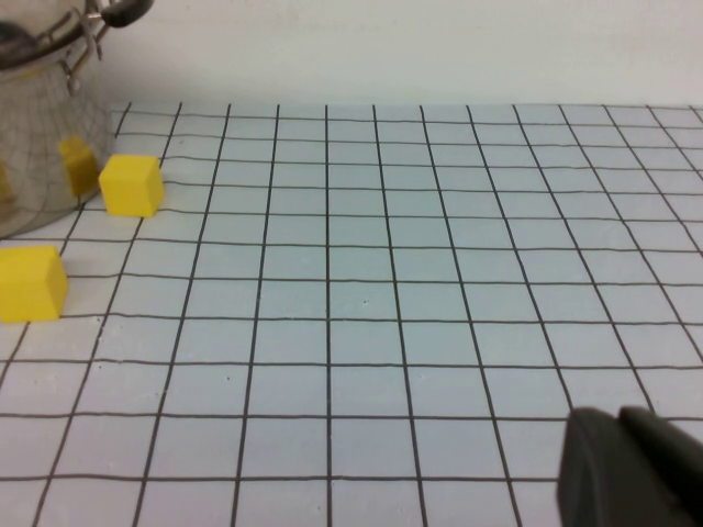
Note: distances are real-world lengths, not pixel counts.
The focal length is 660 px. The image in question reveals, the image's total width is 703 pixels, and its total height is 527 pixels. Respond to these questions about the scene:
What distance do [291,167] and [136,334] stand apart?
0.749 feet

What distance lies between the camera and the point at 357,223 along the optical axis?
537mm

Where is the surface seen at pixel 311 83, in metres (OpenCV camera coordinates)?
(-0.040, -0.205, 0.705)

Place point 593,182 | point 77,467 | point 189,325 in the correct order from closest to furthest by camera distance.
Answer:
1. point 77,467
2. point 189,325
3. point 593,182

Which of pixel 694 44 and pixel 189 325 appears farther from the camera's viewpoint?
pixel 694 44

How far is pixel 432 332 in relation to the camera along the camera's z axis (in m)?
0.45

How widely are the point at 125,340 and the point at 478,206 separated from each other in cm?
30.5

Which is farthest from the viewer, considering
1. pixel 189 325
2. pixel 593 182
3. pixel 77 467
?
pixel 593 182

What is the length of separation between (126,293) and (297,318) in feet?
0.39

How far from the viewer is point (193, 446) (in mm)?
370

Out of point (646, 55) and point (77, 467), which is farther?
point (646, 55)

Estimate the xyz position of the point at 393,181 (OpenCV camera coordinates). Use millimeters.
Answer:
(39, -85, 588)

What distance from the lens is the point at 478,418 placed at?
397 millimetres

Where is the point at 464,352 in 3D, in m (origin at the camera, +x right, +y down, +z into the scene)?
(0.075, 0.049, 0.435)

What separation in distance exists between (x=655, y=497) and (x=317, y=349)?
0.35 metres

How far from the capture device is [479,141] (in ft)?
2.14

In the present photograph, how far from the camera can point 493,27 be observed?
67.5cm

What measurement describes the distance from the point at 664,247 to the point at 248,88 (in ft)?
1.42

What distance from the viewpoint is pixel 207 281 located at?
474 millimetres

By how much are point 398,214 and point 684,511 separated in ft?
1.54

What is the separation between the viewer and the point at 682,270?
1.704 feet

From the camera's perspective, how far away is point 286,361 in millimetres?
420

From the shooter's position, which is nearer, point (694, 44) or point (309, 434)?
point (309, 434)
